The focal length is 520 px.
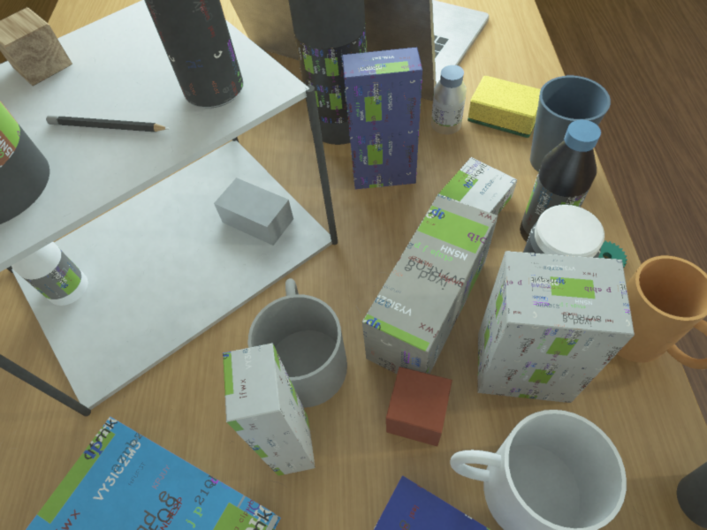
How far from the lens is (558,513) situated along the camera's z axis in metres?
0.467

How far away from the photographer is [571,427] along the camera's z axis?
0.429m

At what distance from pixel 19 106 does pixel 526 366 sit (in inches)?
20.02

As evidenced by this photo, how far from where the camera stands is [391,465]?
502 millimetres

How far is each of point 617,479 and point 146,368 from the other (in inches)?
18.27

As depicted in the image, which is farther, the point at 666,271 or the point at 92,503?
the point at 666,271

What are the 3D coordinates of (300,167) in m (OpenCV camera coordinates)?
(-0.073, -0.136, 0.721)

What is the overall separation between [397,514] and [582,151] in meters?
0.383

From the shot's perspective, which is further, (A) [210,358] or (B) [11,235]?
(A) [210,358]

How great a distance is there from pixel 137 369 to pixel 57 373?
9.5 cm

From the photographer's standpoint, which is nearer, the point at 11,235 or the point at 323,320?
the point at 11,235

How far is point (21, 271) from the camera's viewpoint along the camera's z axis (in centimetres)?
55.6

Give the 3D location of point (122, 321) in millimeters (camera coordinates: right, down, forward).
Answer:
(-268, 65, 600)

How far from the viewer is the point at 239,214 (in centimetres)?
62.4

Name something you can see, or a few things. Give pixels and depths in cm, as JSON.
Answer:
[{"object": "box", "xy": [267, 409], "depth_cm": 34.8}, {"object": "block", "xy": [254, 211], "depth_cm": 62.5}]

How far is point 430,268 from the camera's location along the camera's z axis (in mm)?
511

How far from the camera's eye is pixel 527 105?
2.304 ft

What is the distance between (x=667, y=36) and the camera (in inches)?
75.42
